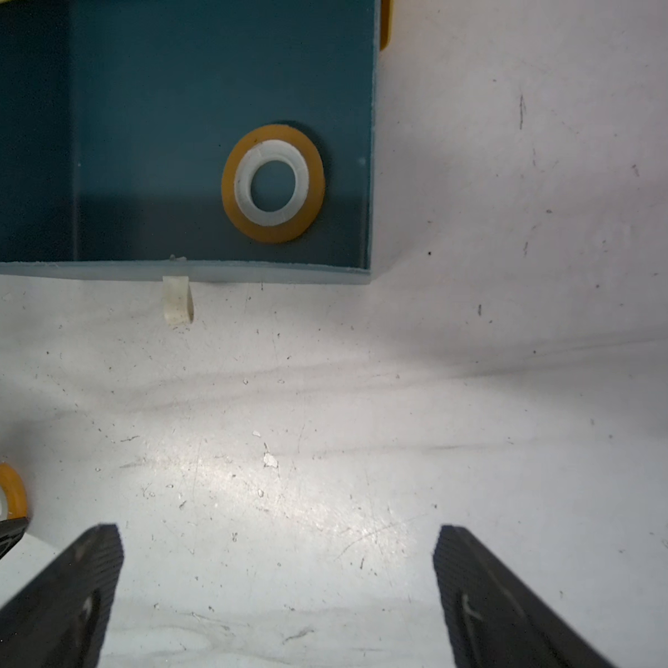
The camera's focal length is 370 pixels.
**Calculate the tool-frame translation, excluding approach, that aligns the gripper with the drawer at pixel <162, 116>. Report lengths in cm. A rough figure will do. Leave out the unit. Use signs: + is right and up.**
-7, 10

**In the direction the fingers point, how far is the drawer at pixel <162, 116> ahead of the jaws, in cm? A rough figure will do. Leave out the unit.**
18

